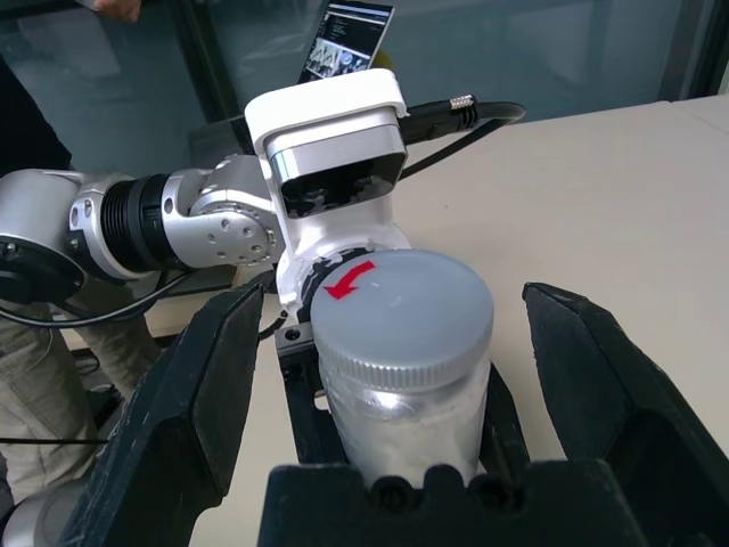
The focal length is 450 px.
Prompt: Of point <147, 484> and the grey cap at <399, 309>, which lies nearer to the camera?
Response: Comparing how far point <147, 484> and the grey cap at <399, 309> are from the camera, the nearer is point <147, 484>.

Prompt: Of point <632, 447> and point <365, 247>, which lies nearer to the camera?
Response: Comparing how far point <632, 447> and point <365, 247> are from the camera, the nearer is point <632, 447>.

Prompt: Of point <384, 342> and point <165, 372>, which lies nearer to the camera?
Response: Comparing how far point <384, 342> and point <165, 372> are from the camera, the nearer is point <165, 372>.

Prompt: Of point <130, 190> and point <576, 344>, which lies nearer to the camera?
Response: Comparing how far point <130, 190> and point <576, 344> are from the camera, the nearer is point <576, 344>.

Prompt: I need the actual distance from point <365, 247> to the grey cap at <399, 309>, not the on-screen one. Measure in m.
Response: From point <365, 247> to the grey cap at <399, 309> it is 0.068m.

